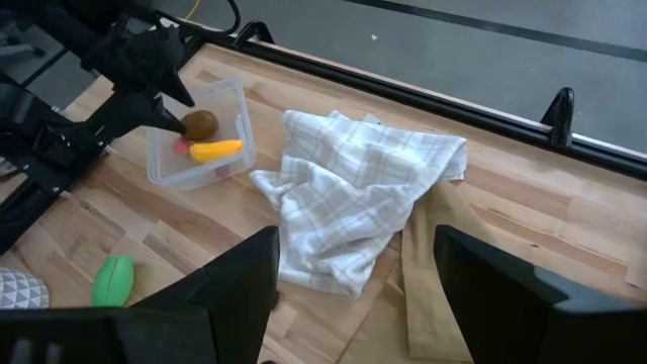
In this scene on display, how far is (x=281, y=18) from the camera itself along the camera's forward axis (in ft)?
6.906

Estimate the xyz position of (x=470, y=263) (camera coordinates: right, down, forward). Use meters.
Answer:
(0.035, 0.020, 0.081)

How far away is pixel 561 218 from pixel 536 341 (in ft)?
1.477

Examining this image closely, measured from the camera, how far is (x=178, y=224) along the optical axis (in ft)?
1.695

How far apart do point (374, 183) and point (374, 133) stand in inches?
3.26

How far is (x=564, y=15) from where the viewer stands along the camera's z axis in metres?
1.754

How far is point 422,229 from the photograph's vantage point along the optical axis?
43.2cm

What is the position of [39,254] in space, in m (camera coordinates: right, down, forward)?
(-0.483, 0.120, 0.539)

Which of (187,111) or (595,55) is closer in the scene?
(187,111)

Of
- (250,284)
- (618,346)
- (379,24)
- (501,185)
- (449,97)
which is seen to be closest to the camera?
(618,346)

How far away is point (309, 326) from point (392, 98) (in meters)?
0.378

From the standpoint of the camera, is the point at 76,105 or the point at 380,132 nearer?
the point at 380,132

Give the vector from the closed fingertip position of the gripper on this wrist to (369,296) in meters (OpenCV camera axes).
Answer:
(0.039, 0.127, 0.306)

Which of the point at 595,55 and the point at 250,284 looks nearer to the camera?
the point at 250,284

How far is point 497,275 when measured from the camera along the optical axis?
0.071m

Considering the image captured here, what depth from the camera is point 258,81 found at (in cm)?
63.6

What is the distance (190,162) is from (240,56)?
0.262 metres

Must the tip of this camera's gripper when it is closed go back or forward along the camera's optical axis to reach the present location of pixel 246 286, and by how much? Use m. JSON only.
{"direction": "back", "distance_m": 0.035}

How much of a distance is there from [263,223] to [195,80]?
1.222ft

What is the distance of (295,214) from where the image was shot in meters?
0.463

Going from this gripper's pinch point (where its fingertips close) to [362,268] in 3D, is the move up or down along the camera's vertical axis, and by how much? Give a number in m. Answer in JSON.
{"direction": "down", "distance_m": 0.088}

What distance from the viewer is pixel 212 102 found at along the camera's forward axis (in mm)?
591

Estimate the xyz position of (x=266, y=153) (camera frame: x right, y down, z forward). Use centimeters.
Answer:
(-10.7, -4.9, 55.2)

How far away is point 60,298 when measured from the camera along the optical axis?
0.493 metres

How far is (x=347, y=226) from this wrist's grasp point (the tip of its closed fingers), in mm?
314

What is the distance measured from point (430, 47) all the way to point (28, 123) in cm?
177.0

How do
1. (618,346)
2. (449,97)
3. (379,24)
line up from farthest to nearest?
(379,24) > (449,97) > (618,346)
